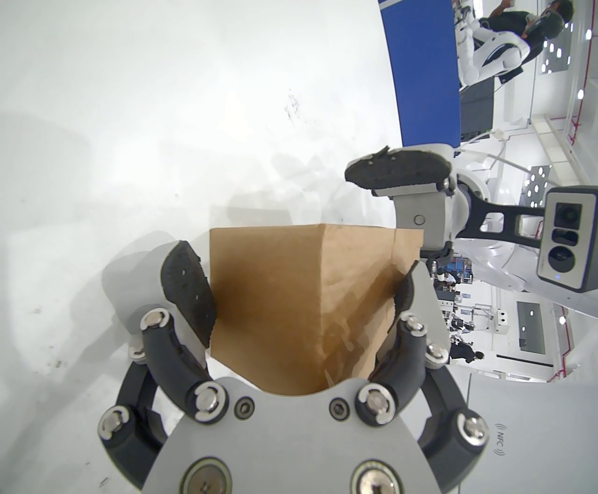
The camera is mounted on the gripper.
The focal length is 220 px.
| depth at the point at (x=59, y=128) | 3 inches. |
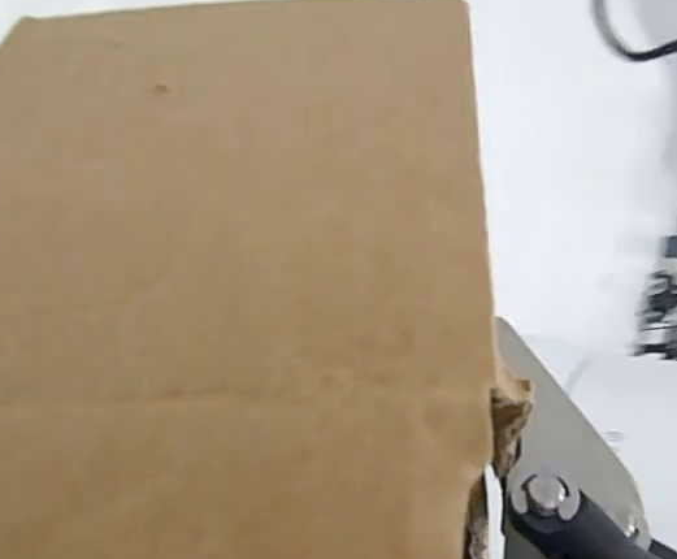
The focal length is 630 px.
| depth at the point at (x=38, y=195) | 4 inches. |
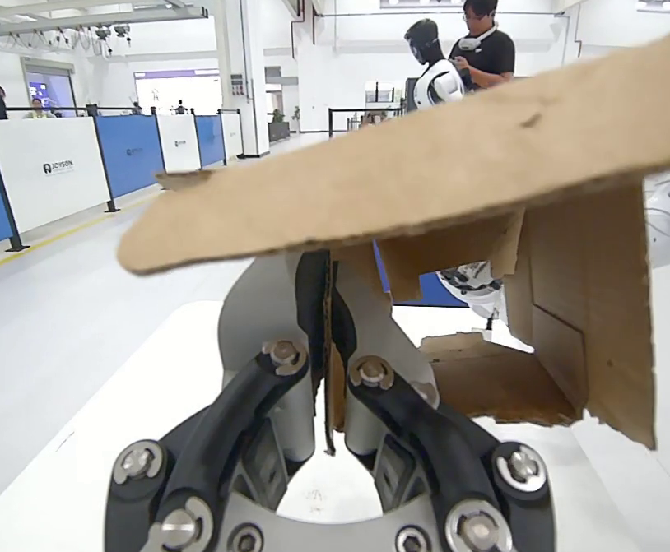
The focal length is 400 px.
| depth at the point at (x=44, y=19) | 212 inches. |
